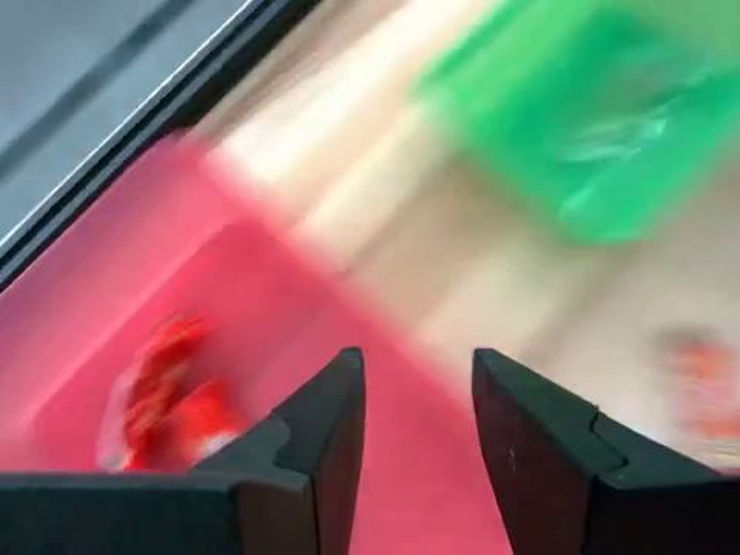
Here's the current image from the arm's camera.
[request] Identify whichever of point (x=179, y=222) and point (x=713, y=312) lies farther from the camera.
[reply] point (x=179, y=222)
[request] Does the red-wrapped sweet at pixel (x=170, y=404) sit beyond the 120 millimetres mark from the camera?
[reply] yes
[request] Estimate the camera's range to point (x=692, y=84).
[reply] 256 millimetres
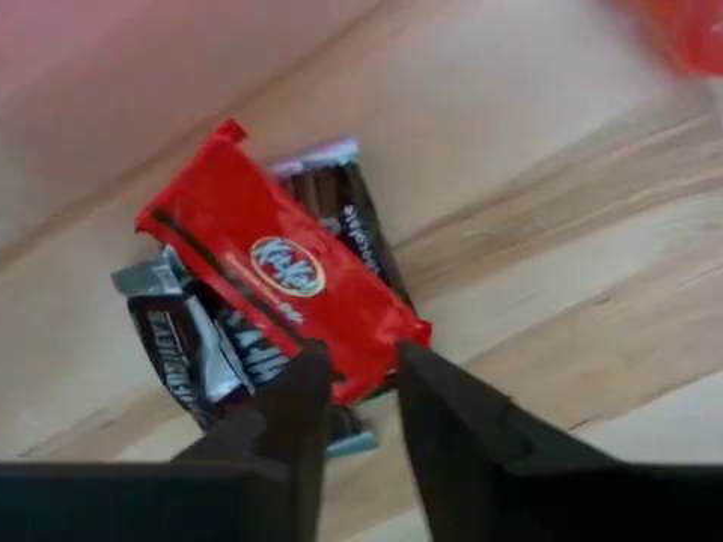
[request] Identify whichever of the red KitKat at pixel (x=282, y=270) and point (x=416, y=292) lies farther from the camera.
[reply] point (x=416, y=292)
[request] Does point (x=658, y=161) sit beyond the 100 millimetres mark from the camera?
[reply] yes
[request] Estimate the camera's range to point (x=285, y=149).
[reply] 130 millimetres
